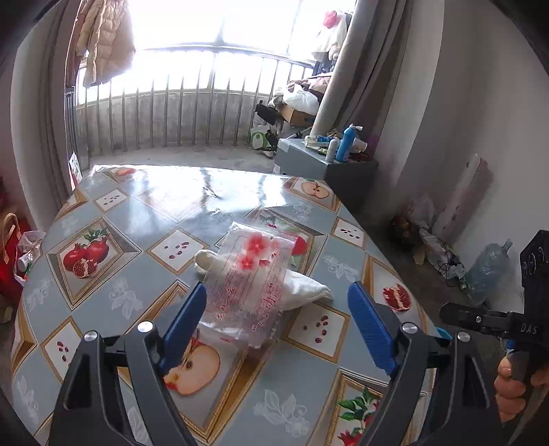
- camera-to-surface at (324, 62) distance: 1511 mm.
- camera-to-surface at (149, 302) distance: 195 mm.
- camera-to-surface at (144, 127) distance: 1570 mm.
